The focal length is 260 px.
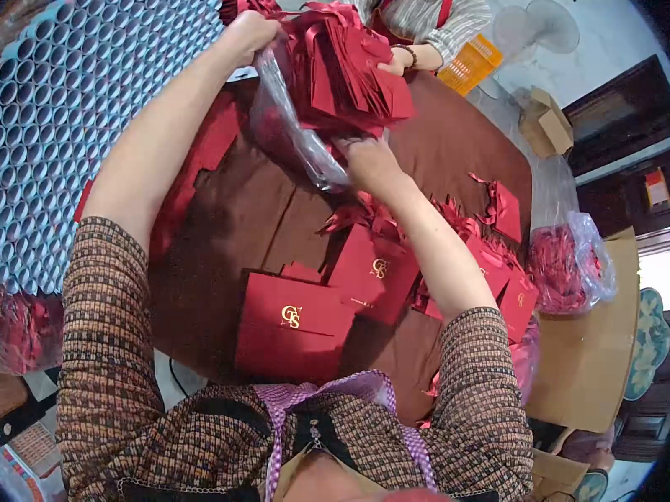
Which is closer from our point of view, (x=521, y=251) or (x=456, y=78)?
(x=521, y=251)

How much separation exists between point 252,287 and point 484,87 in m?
2.221

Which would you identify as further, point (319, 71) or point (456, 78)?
point (456, 78)

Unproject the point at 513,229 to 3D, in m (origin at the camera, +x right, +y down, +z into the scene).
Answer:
(0.493, -0.057, 0.588)

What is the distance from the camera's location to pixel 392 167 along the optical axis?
322mm

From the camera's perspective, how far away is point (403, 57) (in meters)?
0.359

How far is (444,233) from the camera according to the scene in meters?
0.308

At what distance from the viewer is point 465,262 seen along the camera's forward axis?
11.77 inches

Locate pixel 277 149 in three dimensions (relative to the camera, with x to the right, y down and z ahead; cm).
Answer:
(-9.0, -16.1, 38.3)

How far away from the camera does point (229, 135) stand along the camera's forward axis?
44.0 cm

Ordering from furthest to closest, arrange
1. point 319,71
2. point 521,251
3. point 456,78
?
point 456,78
point 521,251
point 319,71

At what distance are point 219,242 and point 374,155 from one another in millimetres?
285

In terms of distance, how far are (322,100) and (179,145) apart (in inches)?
6.63

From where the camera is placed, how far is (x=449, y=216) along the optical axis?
530 mm

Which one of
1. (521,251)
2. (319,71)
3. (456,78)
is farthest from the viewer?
(456,78)

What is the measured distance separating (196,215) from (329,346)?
312 mm

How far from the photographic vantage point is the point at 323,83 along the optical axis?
0.868 ft

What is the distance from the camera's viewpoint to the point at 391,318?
0.449m

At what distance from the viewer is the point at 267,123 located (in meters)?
0.347

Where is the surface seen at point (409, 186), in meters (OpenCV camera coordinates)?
(0.098, -0.084, 0.319)

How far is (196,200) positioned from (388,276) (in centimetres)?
36.2

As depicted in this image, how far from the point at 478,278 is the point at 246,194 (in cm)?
40.2
